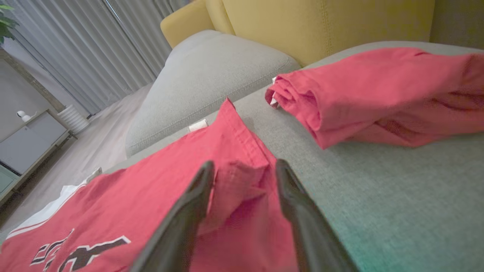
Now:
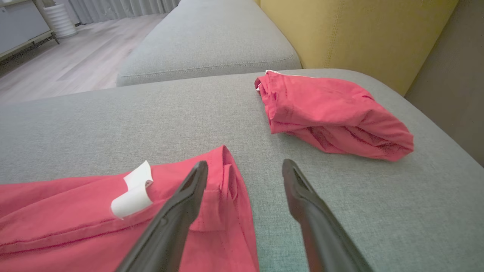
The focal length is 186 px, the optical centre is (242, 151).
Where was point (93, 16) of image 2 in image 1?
[100, 104]
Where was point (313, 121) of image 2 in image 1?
[386, 108]
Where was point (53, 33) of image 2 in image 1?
[70, 131]
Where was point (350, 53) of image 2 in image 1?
[351, 29]
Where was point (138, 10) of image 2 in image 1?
[135, 85]
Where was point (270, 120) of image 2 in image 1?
[315, 131]
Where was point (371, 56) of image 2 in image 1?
[376, 23]
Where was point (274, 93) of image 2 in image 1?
[306, 93]
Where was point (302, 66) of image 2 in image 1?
[302, 66]
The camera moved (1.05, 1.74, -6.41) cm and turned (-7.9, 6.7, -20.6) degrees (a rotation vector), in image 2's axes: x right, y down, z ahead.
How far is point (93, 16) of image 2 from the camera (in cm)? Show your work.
Same point in image 1: (100, 104)
Lens distortion: too large to triangulate
Depth ≈ 290.4 cm
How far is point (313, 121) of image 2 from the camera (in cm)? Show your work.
Same point in image 1: (386, 108)
Lens distortion: small
Corrected for the turn = (386, 108) rotated by (7.9, -6.7, 20.6) degrees = (367, 133)
Disparity in x = 367 - 313 = 54 px
Pixels from centre = 367 - 242 = 125 px
Depth = (focal length × move right - pixels from centre × move ahead) / disparity = (186 × 1.05 - 125 × (-6.41)) / 54 = (195.3 - (-801.25)) / 54 = 996.55 / 54 = 18.5 cm
